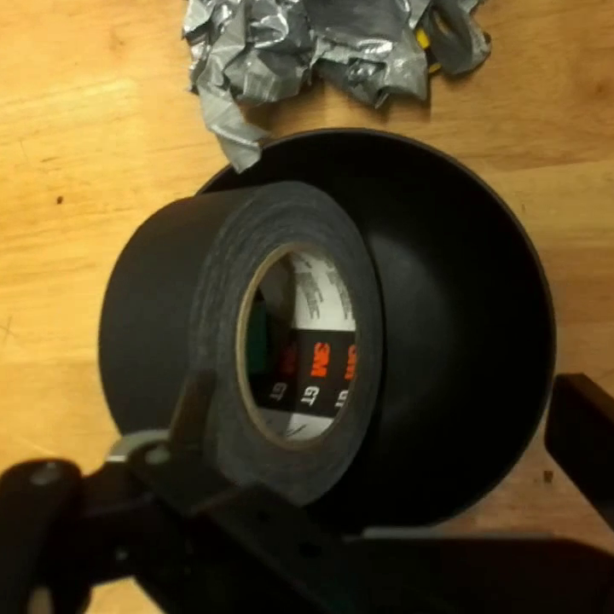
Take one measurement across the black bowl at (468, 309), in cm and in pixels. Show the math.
Physical size ≈ 16.6 cm
Edges: (336, 129), (470, 504)
Apparent size = √((470 − 336)² + (504 − 129)²) = 398 px
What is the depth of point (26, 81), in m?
0.36
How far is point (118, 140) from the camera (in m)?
0.35
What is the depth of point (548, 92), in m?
0.30
